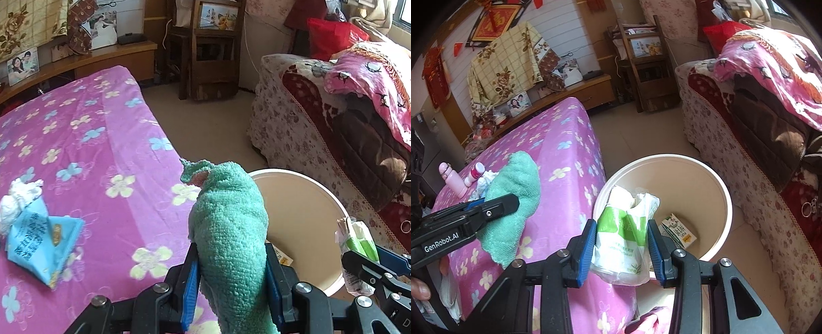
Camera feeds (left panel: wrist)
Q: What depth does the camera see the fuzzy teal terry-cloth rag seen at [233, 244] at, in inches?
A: 3.6 in
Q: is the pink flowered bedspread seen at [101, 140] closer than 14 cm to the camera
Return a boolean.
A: false
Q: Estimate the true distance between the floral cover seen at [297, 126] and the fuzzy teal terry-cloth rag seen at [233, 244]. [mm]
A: 685 mm
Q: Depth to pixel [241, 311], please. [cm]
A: 7.6 cm
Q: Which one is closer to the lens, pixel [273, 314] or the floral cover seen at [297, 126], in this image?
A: pixel [273, 314]
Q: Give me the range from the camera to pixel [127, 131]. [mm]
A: 325 mm
